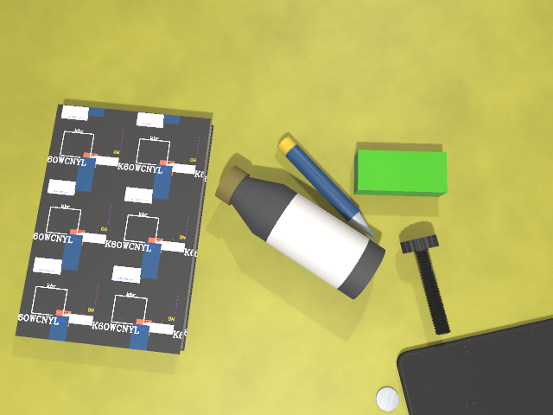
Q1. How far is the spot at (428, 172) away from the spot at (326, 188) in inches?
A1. 3.3

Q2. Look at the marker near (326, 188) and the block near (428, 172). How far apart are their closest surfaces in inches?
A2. 0.3

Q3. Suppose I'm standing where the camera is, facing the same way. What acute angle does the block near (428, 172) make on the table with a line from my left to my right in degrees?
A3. 2

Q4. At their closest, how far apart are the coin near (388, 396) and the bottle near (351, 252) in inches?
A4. 3.0

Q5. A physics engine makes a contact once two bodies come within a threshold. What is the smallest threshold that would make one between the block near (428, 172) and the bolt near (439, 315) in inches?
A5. 1.3

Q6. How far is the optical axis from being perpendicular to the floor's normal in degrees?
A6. 81

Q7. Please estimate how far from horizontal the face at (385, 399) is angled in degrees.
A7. 0

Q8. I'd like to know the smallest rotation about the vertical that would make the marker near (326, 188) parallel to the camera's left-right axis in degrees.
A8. 48

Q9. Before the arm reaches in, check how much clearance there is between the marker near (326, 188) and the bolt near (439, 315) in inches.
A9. 0.8

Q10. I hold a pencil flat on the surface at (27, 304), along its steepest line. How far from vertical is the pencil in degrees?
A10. 89

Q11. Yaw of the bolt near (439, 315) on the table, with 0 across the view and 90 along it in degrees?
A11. 77

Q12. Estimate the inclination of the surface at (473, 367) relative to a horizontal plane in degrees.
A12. 0

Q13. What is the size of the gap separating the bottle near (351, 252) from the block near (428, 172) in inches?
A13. 1.2

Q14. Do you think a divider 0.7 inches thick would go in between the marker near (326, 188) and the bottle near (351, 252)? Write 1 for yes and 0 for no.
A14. 0

